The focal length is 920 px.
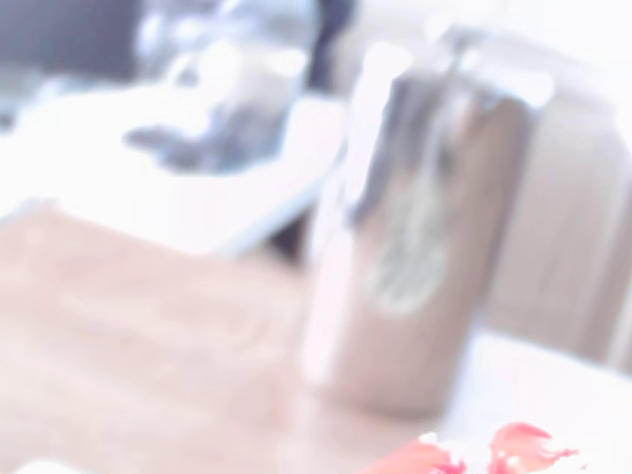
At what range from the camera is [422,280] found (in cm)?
47.8

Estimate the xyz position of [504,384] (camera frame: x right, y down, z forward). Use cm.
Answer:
(11.6, 9.1, 55.3)

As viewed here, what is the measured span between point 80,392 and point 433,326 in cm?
19.1

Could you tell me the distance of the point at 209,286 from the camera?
591 mm

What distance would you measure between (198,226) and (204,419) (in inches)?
9.83

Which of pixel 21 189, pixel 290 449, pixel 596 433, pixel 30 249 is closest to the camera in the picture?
pixel 290 449

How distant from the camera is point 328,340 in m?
0.499

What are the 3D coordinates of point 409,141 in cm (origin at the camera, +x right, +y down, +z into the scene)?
(4.6, -4.8, 45.5)

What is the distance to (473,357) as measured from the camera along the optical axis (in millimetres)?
580

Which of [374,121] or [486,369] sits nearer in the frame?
[374,121]

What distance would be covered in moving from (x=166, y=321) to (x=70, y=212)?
0.517ft

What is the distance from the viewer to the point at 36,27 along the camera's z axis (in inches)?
28.60

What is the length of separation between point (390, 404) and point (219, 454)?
114mm

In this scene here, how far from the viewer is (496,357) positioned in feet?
1.922

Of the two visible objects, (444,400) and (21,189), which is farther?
(21,189)

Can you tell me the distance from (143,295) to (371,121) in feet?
0.620

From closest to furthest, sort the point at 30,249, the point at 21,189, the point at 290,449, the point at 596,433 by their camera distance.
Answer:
the point at 290,449
the point at 596,433
the point at 30,249
the point at 21,189

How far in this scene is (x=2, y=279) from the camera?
0.533 meters

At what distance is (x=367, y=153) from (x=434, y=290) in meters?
0.081

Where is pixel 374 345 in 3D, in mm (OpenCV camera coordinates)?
(31, 58, 489)

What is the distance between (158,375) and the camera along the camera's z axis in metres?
0.479

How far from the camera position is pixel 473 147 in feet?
1.494

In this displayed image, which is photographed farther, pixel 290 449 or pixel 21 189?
pixel 21 189
